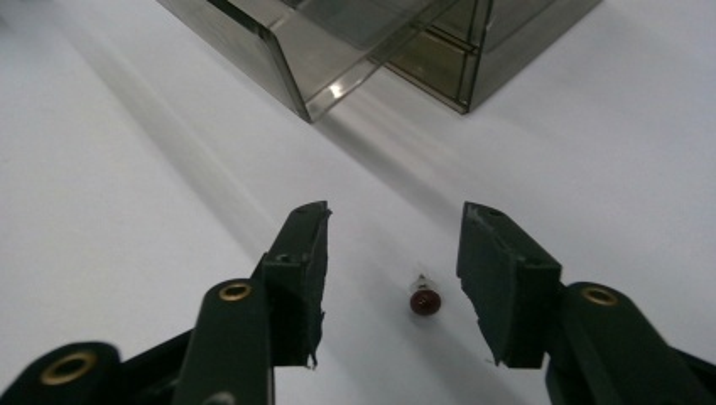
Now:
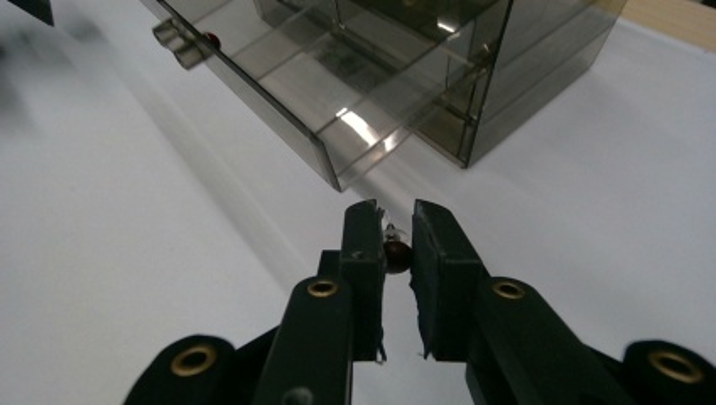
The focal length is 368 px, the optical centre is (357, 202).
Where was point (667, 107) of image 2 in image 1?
[700, 35]
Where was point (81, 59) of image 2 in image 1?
[22, 19]
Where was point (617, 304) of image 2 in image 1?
[657, 260]
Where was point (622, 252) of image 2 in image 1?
[658, 199]
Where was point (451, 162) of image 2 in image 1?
[449, 108]
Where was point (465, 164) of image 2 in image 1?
[465, 109]
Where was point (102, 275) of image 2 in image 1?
[38, 256]
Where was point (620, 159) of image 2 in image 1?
[647, 96]
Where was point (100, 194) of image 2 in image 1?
[40, 165]
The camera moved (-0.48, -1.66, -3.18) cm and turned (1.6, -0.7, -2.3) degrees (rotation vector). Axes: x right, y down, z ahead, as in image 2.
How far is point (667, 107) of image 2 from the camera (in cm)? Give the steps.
Match in image 1: (700, 35)
Lens distortion: small
Corrected for the turn = (700, 35) rotated by (-1.6, 0.7, 2.3) degrees = (711, 59)
Parallax in y = 59 - 107 = -48 px
Pixels from centre = 59 - 202 = -143 px
Depth = (focal length * move down - pixels from centre * move ahead) / parallax = (368 * (-1.66) - (-143) * (-3.18)) / (-48) = (-610.88 - 454.74) / (-48) = -1065.62 / (-48) = 22.2 cm
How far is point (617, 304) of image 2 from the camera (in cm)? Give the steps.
Match in image 1: (657, 260)
Lens distortion: small
Corrected for the turn = (657, 260) rotated by (-1.6, 0.7, 2.3) degrees = (663, 284)
Parallax in x = 663 - 617 = 46 px
Pixels from centre = 663 - 357 = 306 px
Depth = (focal length * move right - pixels from centre * move ahead) / parallax = (368 * (-0.48) - 306 * (-3.18)) / 46 = (-176.64 - (-973.08)) / 46 = 796.44 / 46 = 17.3 cm
